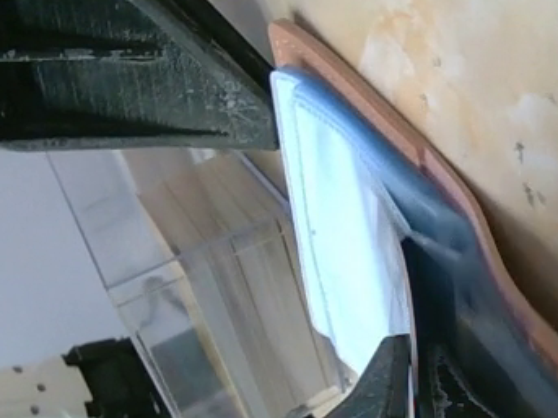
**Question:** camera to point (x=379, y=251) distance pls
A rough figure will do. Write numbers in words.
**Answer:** six inches

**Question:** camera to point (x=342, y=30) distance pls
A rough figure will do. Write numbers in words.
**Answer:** six inches

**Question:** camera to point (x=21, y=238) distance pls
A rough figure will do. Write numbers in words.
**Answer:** thirty-five inches

